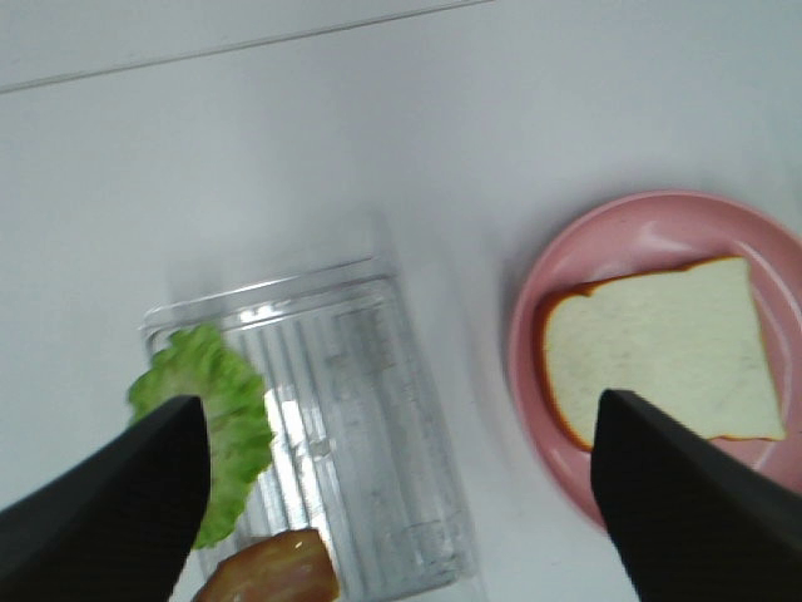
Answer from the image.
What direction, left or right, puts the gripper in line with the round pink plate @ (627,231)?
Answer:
Right
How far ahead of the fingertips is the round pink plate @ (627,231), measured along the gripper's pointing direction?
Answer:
Around 258 millimetres
